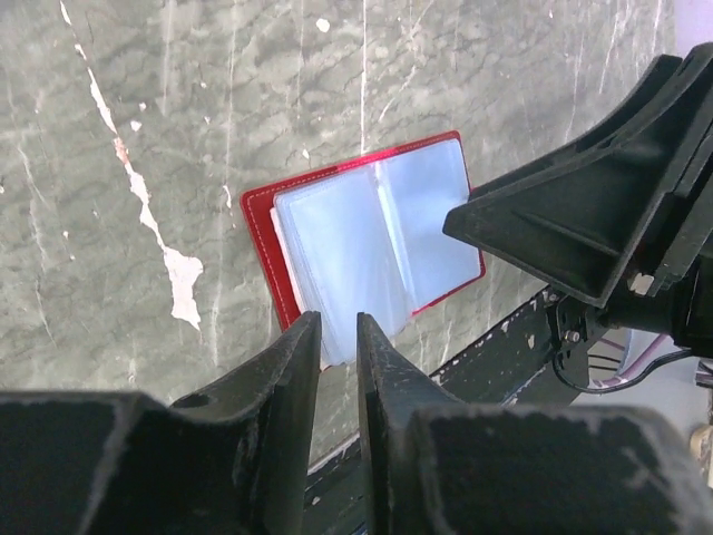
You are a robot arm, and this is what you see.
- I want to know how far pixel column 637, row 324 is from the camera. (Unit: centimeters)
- about 39.4 cm
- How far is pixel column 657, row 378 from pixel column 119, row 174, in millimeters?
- about 634 mm
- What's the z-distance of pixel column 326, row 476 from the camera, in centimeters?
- about 25.4 cm
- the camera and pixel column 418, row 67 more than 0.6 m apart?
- no
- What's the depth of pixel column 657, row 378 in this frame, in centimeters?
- about 55.0 cm
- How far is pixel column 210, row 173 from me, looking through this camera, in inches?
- about 7.9 in
